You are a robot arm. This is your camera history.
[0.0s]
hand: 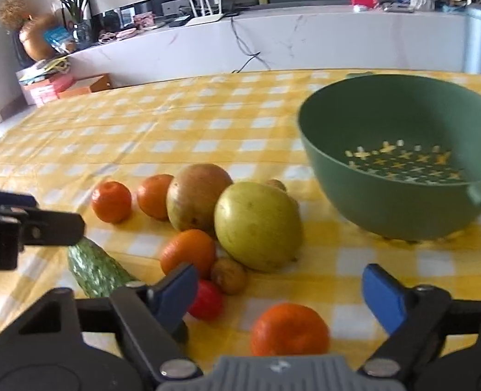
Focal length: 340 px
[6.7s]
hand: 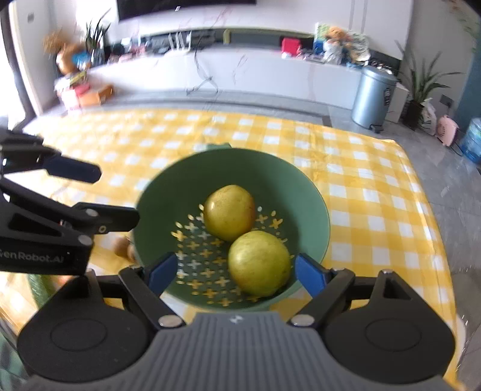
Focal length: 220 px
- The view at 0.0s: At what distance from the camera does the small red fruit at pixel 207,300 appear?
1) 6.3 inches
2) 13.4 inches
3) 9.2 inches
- 3) 9.2 inches
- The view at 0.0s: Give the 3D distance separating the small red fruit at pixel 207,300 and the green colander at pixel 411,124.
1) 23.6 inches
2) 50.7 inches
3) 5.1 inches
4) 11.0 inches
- 4) 11.0 inches
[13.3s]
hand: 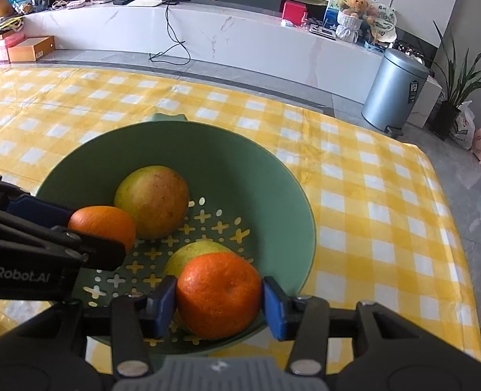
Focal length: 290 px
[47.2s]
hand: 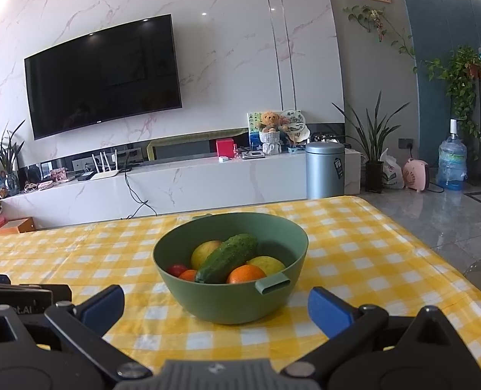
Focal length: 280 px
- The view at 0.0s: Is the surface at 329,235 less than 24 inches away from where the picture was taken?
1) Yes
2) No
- 1) Yes
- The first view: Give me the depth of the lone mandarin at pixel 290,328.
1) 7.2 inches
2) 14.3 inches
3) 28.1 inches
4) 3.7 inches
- 1) 7.2 inches
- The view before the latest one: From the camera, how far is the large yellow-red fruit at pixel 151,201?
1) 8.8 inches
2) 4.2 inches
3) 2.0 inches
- 1) 8.8 inches
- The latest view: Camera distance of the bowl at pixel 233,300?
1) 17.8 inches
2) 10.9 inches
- 2) 10.9 inches
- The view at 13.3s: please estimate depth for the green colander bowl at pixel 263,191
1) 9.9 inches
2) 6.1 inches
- 1) 9.9 inches
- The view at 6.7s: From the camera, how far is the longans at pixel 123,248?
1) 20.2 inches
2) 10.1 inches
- 2) 10.1 inches
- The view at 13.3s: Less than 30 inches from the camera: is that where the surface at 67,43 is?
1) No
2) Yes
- 1) No
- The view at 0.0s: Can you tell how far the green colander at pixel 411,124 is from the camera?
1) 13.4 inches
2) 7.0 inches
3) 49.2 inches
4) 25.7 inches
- 1) 13.4 inches
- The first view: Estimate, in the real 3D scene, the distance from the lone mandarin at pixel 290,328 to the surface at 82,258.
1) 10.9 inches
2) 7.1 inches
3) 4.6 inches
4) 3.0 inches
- 2) 7.1 inches
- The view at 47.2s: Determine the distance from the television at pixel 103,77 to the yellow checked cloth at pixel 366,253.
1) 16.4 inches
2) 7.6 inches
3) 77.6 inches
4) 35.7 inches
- 3) 77.6 inches
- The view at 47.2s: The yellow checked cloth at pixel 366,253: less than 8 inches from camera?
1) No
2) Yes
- 1) No
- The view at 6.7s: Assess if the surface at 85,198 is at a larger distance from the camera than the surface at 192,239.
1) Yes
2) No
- 1) Yes
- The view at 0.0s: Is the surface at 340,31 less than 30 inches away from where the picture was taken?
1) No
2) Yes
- 1) No
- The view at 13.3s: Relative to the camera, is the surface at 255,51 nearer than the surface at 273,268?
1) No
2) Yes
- 1) No
